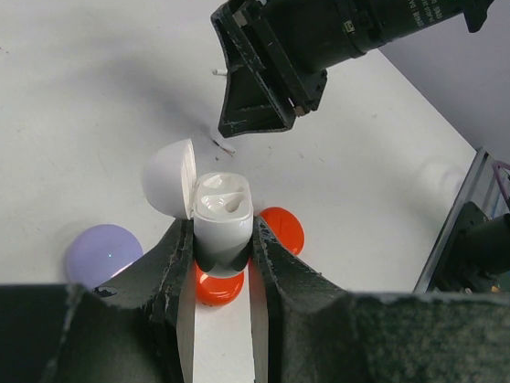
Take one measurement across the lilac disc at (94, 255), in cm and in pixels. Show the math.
Actual size: about 4.7 cm
Endpoints: (67, 274), (130, 233)
Apparent size = sqrt((130 - 67)^2 + (274 - 233)^2) = 75 px
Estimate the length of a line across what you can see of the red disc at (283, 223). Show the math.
Actual size: about 4.4 cm
Endpoints: (272, 207), (302, 249)
Apparent size = sqrt((302 - 272)^2 + (249 - 207)^2) = 52 px
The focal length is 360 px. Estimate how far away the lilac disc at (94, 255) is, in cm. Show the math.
Distance = focal length * actual size / apparent size = 360 * 4.7 / 75 = 22.6 cm
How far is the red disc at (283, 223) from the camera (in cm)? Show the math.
Distance = focal length * actual size / apparent size = 360 * 4.4 / 52 = 30.5 cm
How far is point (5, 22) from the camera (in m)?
0.31
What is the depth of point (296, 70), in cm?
24.7
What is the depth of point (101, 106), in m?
0.31
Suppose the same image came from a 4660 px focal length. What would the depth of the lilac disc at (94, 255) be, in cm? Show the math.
Distance = focal length * actual size / apparent size = 4660 * 4.7 / 75 = 292.0 cm
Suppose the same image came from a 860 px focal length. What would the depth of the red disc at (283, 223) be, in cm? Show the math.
Distance = focal length * actual size / apparent size = 860 * 4.4 / 52 = 72.8 cm
